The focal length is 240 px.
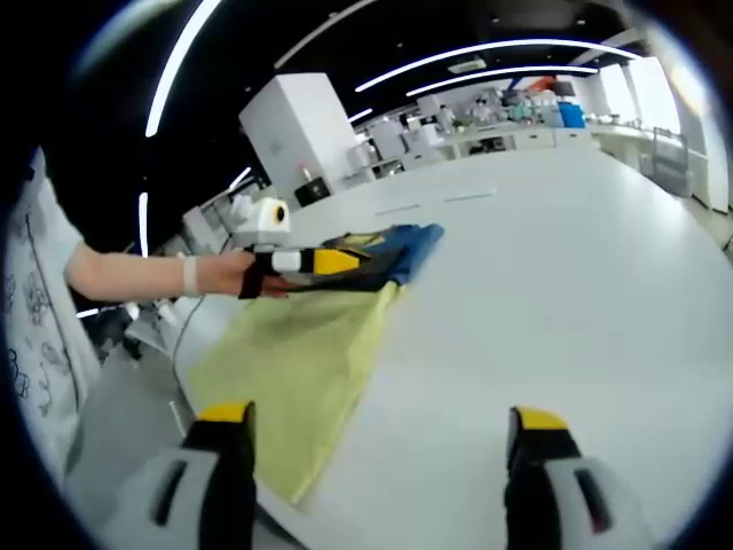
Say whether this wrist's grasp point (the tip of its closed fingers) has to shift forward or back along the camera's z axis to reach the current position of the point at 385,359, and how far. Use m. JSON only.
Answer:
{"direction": "forward", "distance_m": 0.083}

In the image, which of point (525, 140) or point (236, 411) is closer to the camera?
point (236, 411)

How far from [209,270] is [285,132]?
10.084ft

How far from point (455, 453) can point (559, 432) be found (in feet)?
0.255

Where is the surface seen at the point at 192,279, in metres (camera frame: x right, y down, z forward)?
(-0.263, -0.024, 0.266)

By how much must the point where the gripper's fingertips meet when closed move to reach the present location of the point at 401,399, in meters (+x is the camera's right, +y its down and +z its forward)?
(0.006, 0.024, 0.043)

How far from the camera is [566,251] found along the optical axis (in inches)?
8.39

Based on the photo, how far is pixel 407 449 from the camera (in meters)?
0.136

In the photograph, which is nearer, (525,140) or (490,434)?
(490,434)

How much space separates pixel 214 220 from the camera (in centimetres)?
501.1

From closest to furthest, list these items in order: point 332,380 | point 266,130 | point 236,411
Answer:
point 236,411
point 332,380
point 266,130

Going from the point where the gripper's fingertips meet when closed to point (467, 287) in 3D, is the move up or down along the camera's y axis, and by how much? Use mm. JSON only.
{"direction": "up", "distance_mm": 64}

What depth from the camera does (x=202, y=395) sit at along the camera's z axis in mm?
271

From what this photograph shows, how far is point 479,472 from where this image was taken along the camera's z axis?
104 mm

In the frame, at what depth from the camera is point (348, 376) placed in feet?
0.675

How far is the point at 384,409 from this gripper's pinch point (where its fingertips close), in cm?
5.3

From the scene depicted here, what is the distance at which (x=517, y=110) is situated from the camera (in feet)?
11.699

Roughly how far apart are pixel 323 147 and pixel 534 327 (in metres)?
3.171

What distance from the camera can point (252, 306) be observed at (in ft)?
1.452

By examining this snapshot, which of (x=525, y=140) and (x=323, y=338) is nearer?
(x=323, y=338)

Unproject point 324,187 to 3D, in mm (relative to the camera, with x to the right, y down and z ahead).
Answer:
(-660, -1326, 2679)

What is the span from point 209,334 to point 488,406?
0.562 m

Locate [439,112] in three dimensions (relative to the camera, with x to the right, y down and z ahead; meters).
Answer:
(1.680, -5.078, 5.101)

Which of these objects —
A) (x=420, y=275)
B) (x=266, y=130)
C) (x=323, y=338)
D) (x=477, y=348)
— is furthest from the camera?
(x=266, y=130)

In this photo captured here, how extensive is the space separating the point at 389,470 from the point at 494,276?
0.209 m

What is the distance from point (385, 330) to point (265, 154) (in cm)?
354.4

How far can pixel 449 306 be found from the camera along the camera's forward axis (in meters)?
0.230
